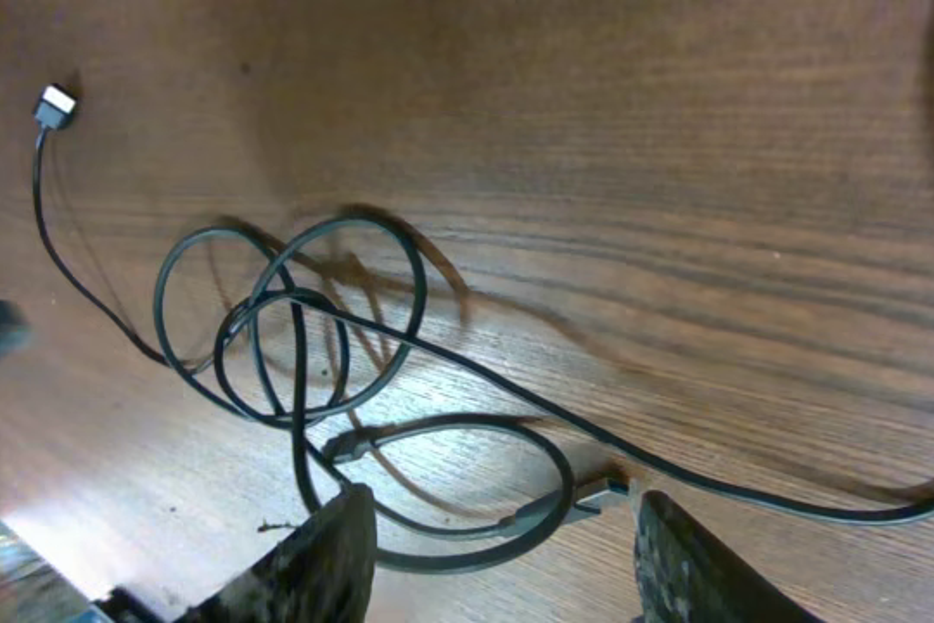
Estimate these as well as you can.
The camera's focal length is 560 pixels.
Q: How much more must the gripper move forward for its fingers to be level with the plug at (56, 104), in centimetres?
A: 24.8 cm along the approach axis.
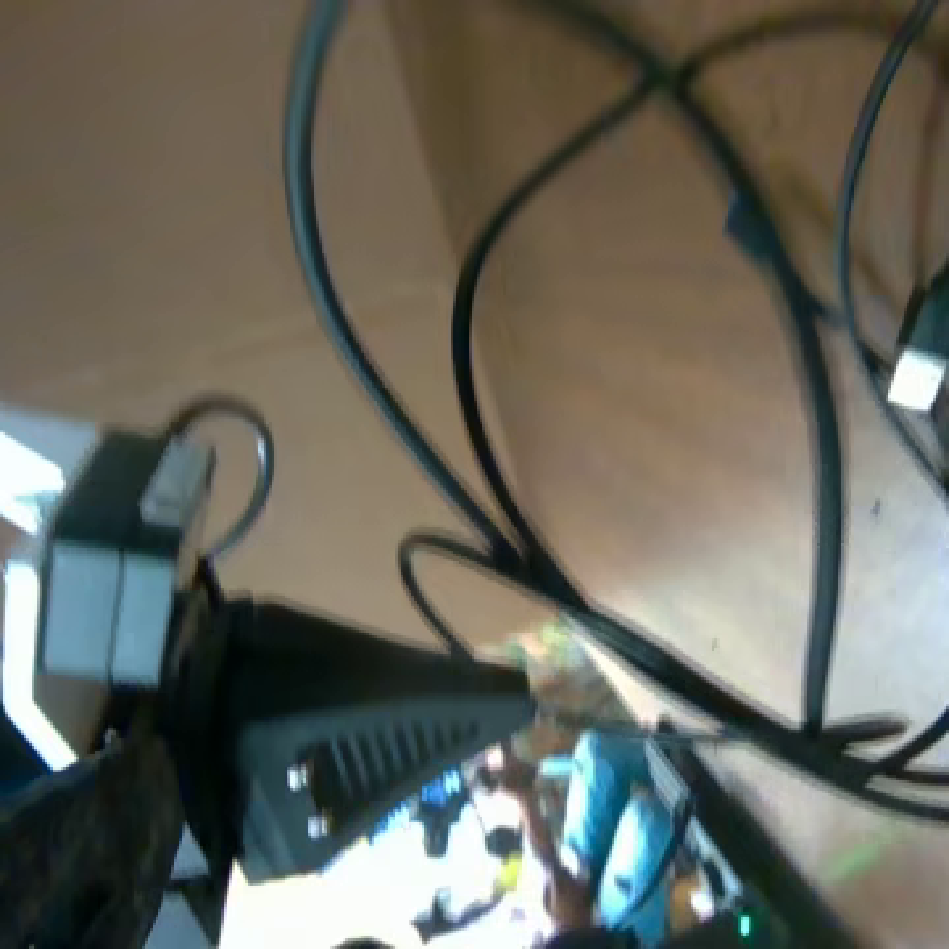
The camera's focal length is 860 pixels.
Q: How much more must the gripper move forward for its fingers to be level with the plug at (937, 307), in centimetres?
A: 13.9 cm along the approach axis.
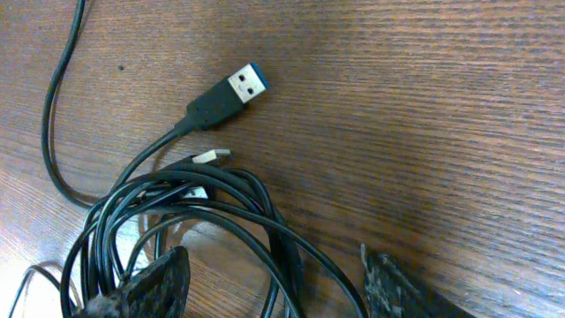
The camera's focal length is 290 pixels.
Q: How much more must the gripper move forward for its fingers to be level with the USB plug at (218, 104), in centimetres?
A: 4.9 cm along the approach axis.
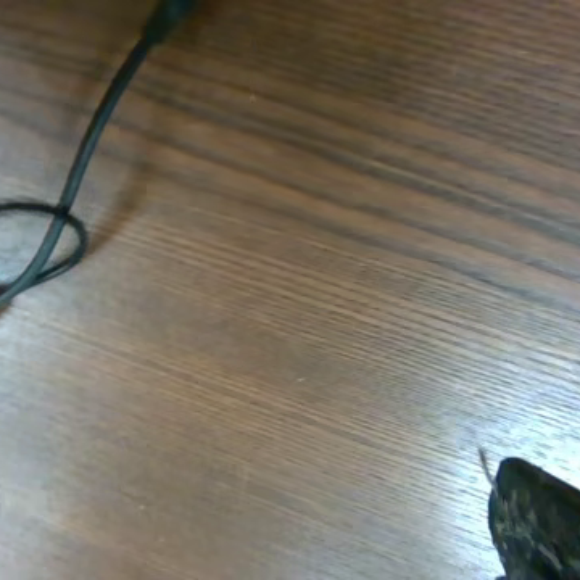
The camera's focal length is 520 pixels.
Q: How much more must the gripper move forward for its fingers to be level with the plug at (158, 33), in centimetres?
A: 9.6 cm along the approach axis.
